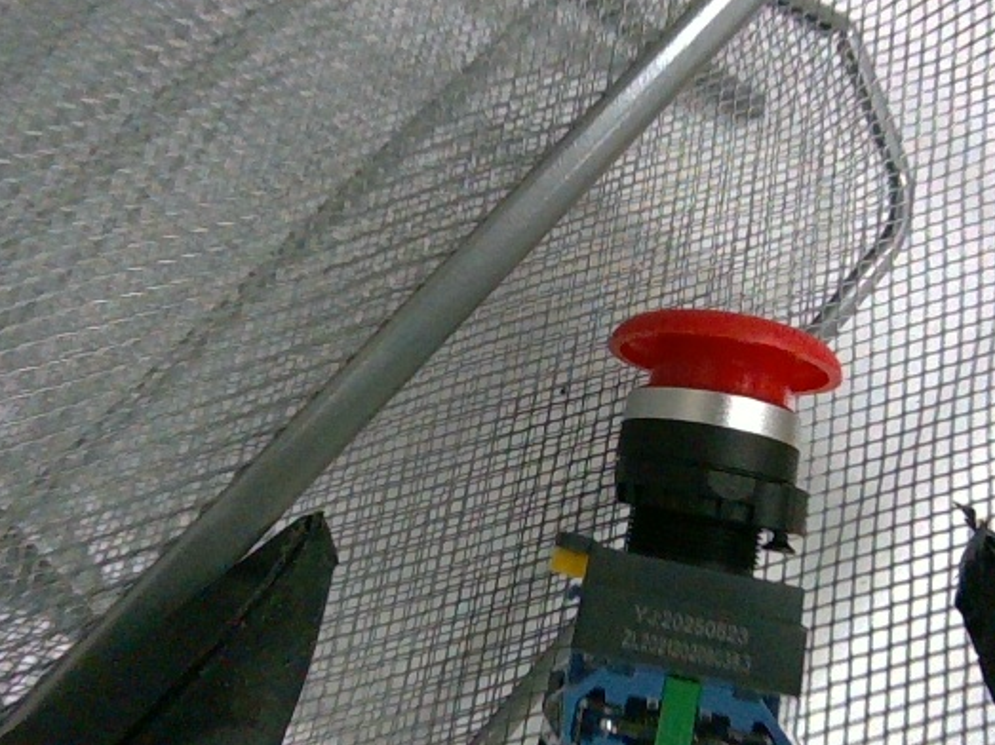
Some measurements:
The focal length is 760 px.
Give an estimate of the overall length of the button.
a) 34 millimeters
b) 22 millimeters
c) 52 millimeters
a) 34 millimeters
Hey, how wide's the button? Give it in millimetres. A rough figure will do.
12 millimeters.
Find the distance between the button and the camera.
a) 14 millimeters
b) 110 millimeters
c) 28 millimeters
d) 56 millimeters
b) 110 millimeters
